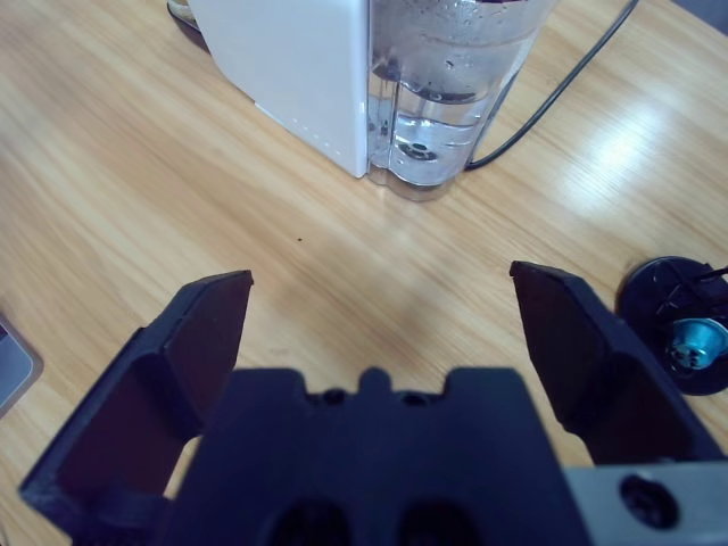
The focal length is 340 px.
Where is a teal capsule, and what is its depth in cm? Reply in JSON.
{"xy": [691, 342], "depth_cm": 22.8}
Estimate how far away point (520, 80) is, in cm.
32.7
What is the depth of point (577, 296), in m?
0.085
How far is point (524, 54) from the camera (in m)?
0.178
